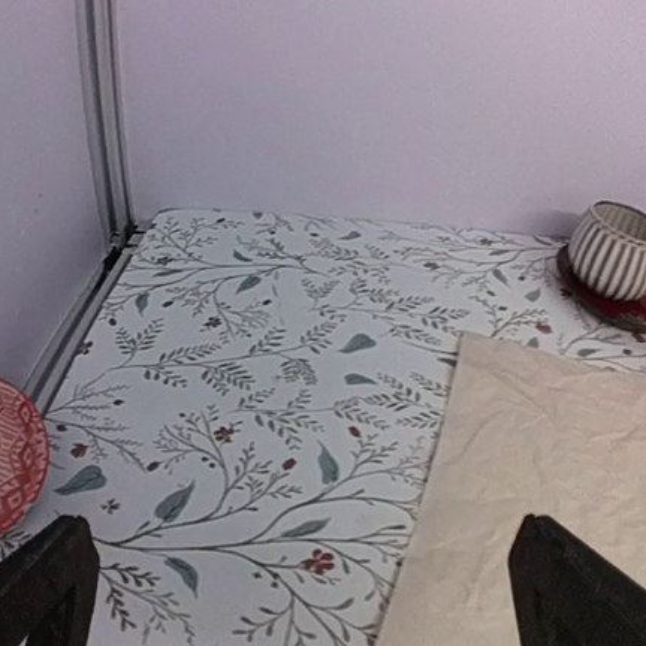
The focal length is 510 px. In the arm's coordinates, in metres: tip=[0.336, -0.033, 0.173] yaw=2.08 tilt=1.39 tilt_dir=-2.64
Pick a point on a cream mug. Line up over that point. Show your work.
Cream mug: pixel (616, 245)
Spot straight below the gripper: below the image
Error right in the image ~ 0.288 m
Error up in the image ~ 0.307 m
Image right, in the arm's axes = (cos(yaw), sin(yaw)) = (cos(2.08), sin(2.08)) = (-0.487, 0.873)
Image up, in the arm's axes = (-sin(yaw), cos(yaw)) = (-0.873, -0.487)
Move = error right * image right + error up * image up = 0.288 * (-0.487, 0.873) + 0.307 * (-0.873, -0.487) = (-0.408, 0.102) m
Goal = tip + move = (0.336, -0.033) + (-0.408, 0.102) = (-0.072, 0.069) m
Length of the move = sqrt((-0.408)**2 + 0.102**2) = 0.421 m
Already lined up (within 0.02 m)? 0.421 >= 0.02, so no
